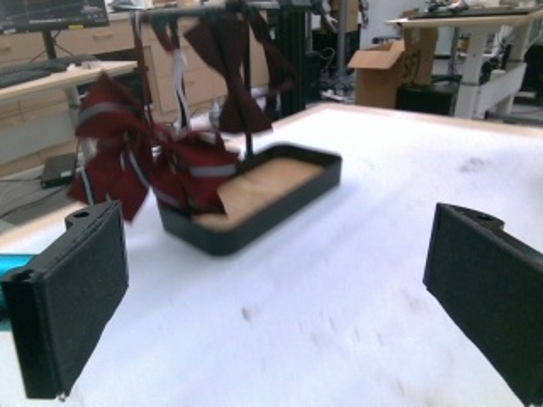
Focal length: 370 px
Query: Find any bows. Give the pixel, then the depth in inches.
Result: (160, 156), 11.8 inches
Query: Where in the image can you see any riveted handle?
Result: not in the image
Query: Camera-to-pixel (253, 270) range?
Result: about 11.8 inches
